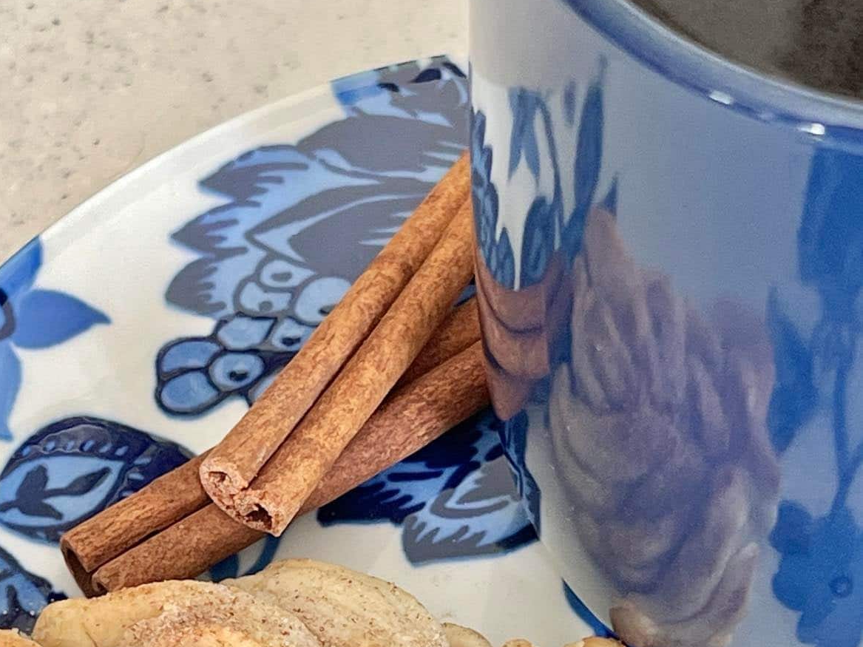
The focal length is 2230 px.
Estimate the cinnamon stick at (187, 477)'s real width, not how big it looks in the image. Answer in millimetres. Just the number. 13
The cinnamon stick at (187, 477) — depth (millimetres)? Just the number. 305
